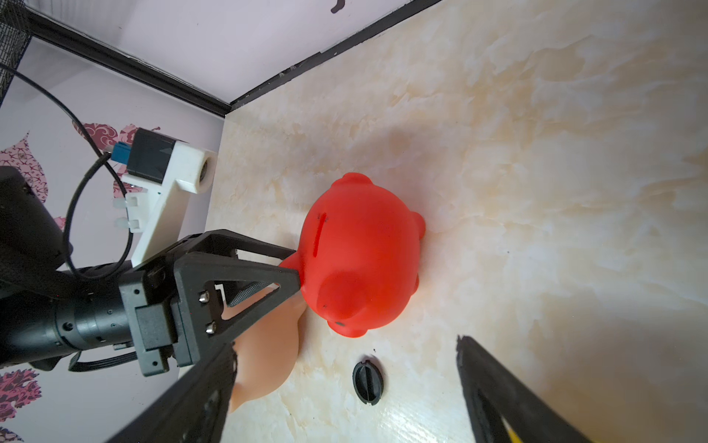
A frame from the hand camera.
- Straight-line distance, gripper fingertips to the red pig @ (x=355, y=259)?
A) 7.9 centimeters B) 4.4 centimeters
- A
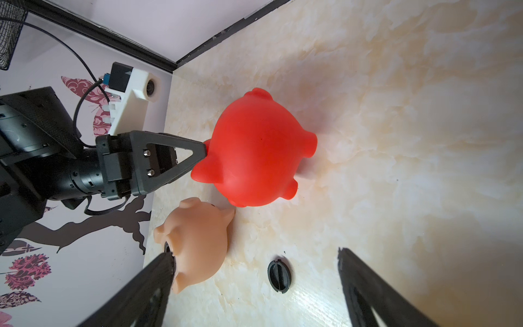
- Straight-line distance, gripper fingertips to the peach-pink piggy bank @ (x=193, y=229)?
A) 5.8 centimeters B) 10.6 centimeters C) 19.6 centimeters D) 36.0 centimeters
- C
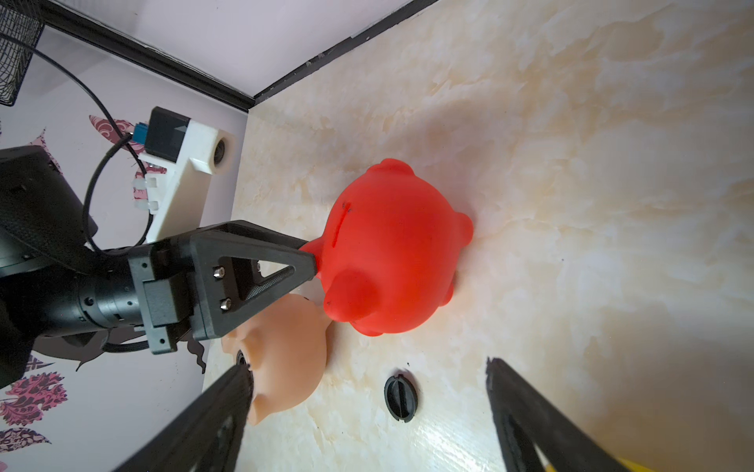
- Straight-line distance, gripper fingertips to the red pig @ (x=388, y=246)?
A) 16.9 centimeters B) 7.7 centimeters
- B
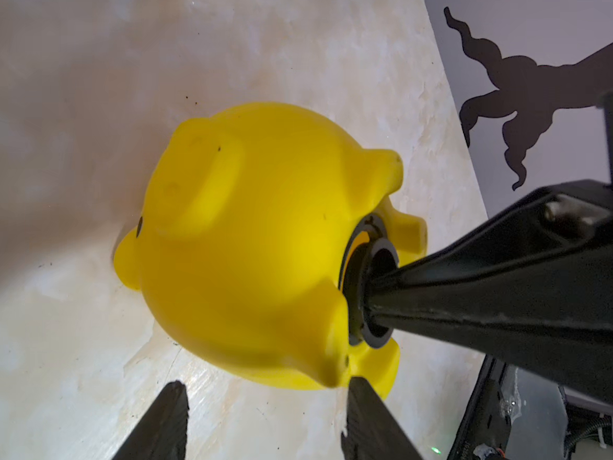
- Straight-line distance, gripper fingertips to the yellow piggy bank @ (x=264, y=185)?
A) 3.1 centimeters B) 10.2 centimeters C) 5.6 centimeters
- C
